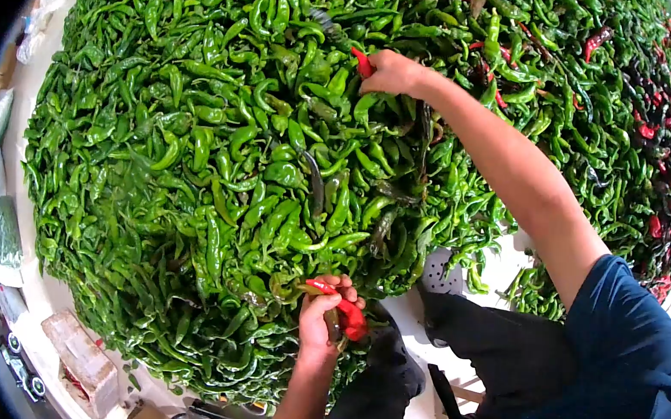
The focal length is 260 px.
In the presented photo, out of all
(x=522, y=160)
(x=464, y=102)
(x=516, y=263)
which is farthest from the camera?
(x=516, y=263)

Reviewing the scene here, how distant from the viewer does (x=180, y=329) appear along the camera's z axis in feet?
1.167

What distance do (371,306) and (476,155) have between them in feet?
1.426

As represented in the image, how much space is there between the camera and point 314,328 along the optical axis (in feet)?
1.134

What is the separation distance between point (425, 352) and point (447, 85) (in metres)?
0.635

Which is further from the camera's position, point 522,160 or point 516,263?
point 516,263

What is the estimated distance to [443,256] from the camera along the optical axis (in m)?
0.535

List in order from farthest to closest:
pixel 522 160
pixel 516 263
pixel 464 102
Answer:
pixel 516 263 → pixel 464 102 → pixel 522 160

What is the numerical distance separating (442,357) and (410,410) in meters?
0.211

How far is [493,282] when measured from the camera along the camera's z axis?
56.2 centimetres

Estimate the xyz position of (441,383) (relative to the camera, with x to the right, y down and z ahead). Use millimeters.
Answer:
(207, 355, 415)

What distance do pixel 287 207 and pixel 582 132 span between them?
628 millimetres

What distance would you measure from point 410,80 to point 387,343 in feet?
1.731

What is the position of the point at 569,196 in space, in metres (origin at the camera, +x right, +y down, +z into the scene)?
(0.266, -0.019, 0.213)

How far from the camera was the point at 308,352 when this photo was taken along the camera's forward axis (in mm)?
343

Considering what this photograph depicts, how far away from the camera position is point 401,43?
401 mm

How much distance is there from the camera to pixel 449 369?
1.954 ft

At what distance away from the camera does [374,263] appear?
1.754 feet

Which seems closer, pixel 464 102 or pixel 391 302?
pixel 464 102

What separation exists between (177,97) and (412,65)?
1.380ft

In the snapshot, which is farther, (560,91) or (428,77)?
(560,91)

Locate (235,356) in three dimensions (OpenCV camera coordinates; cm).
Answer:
(-18.7, 26.1, 39.6)

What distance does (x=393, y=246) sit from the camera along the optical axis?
504mm
